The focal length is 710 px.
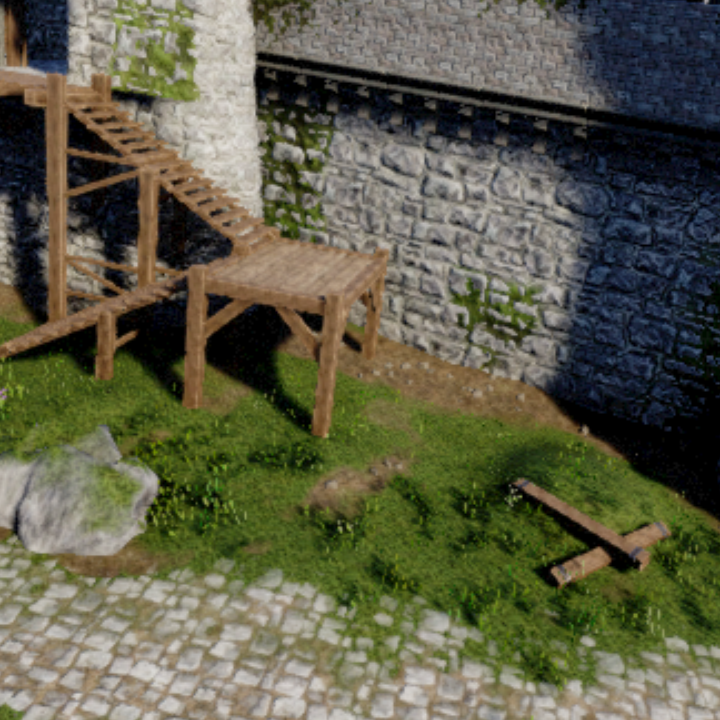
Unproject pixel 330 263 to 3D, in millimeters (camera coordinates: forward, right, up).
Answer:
(17503, -647, 2440)

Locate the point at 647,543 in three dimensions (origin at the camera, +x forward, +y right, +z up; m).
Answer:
(13.54, 5.58, -3.48)

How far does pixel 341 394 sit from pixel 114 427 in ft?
16.4

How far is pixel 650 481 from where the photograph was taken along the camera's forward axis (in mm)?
15864

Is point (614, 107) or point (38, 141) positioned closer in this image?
point (614, 107)

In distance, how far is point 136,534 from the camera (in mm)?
13281

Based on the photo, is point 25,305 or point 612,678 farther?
point 25,305

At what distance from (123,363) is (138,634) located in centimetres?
826

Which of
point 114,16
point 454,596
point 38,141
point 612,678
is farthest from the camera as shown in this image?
point 38,141

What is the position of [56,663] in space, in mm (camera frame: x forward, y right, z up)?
(10871, -3938, -3956)

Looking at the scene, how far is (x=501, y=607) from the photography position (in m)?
12.0

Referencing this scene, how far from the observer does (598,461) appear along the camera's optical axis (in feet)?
52.6

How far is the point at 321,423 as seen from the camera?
52.3 ft

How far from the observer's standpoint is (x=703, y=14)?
1352 cm

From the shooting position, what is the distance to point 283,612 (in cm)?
1181

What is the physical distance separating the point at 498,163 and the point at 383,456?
7.81m

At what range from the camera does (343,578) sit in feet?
40.7

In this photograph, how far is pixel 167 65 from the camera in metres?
18.0

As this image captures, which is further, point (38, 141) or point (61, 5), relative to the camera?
point (61, 5)

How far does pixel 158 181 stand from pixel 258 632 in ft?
34.7

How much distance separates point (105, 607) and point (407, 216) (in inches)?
461

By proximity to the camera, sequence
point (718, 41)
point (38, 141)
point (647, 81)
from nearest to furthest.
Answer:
1. point (718, 41)
2. point (647, 81)
3. point (38, 141)

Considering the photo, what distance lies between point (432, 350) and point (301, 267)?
506 cm
